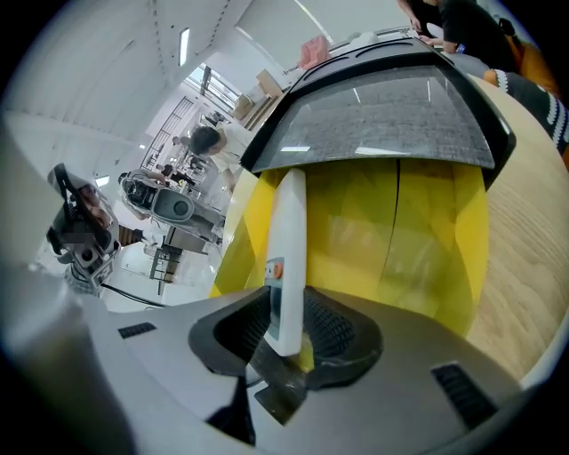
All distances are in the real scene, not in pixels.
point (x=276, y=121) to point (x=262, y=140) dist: 0.04 m
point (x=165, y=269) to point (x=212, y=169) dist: 4.28 m
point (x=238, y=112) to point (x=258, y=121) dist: 1.54 m
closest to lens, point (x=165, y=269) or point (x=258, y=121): Point (x=258, y=121)
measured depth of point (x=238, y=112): 4.01 m
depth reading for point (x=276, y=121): 0.17 m
